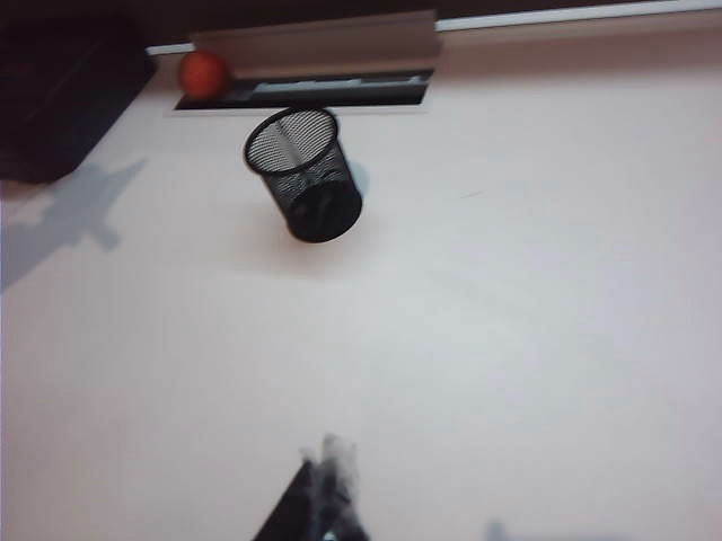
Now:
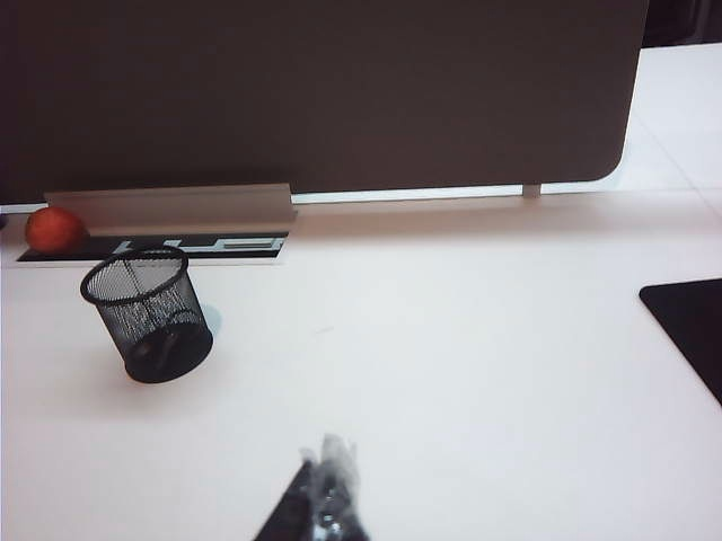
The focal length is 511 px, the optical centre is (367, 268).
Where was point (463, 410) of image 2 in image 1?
[624, 291]
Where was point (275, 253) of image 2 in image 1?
[419, 97]
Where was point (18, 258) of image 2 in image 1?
[176, 106]
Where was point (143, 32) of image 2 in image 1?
out of view
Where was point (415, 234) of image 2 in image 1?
[583, 70]
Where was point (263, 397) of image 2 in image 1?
[414, 262]
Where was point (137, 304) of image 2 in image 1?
[296, 175]
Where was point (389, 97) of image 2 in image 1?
out of view
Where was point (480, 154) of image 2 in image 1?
out of view
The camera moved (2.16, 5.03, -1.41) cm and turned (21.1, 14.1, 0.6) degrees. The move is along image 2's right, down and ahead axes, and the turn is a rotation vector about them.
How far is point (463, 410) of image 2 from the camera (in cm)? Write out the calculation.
In image 1: (624, 291)
Lens distortion: small
Without the rotation = (624, 291) rotated by (-21.1, -14.1, -0.6) degrees = (496, 479)
Disparity in y = 479 − 410 = 69 px
Pixels from centre = 479 − 268 = 211 px
Depth = (focal length × move down − pixels from centre × move ahead) / disparity = (511 × 5.03 − 211 × (-1.41)) / 69 = (2570.33 − (-297.51)) / 69 = 2867.84 / 69 = 41.6 cm
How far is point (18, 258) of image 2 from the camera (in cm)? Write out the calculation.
In image 1: (176, 106)
Lens distortion: small
Without the rotation = (176, 106) rotated by (-21.1, -14.1, -0.6) degrees = (27, 295)
Disparity in y = 295 − 258 = 37 px
Pixels from centre = 295 − 268 = 27 px
Depth = (focal length × move down − pixels from centre × move ahead) / disparity = (511 × 5.03 − 27 × (-1.41)) / 37 = (2570.33 − (-38.07)) / 37 = 2608.4 / 37 = 70.5 cm
